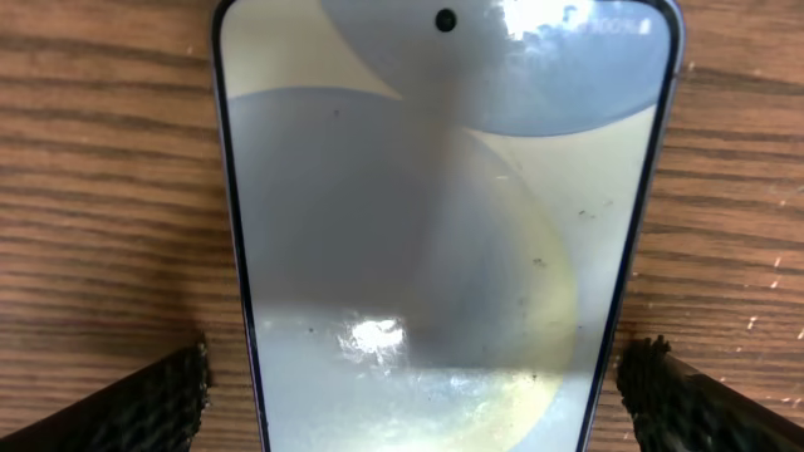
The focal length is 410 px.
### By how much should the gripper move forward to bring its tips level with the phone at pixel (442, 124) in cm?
Around 0.6 cm.

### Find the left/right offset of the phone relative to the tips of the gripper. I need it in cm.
Right by 0.8 cm.

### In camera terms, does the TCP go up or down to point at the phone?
Up.

